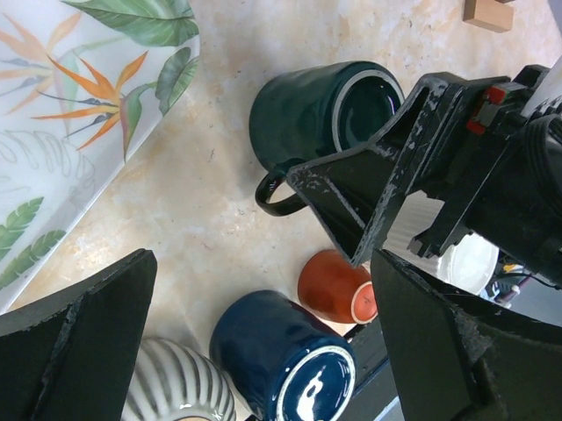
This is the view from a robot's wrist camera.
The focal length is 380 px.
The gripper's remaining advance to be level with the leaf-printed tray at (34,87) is 11.2 cm.
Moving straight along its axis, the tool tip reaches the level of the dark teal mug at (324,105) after 11.6 cm.
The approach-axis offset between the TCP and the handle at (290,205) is 10.3 cm.
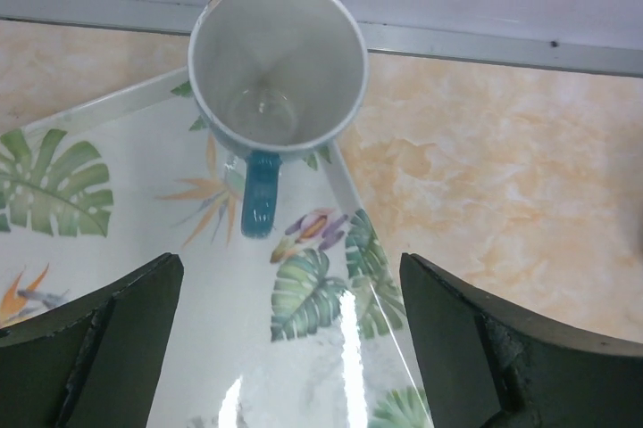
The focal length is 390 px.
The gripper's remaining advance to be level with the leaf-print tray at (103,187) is 9.8 cm.
